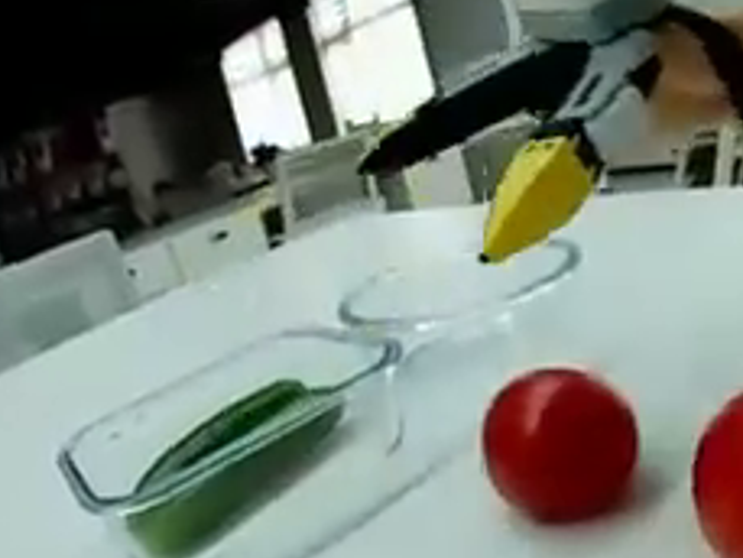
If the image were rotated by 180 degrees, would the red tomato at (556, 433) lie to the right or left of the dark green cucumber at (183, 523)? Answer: left
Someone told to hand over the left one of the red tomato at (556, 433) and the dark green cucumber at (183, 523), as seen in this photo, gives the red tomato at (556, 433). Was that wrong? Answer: yes
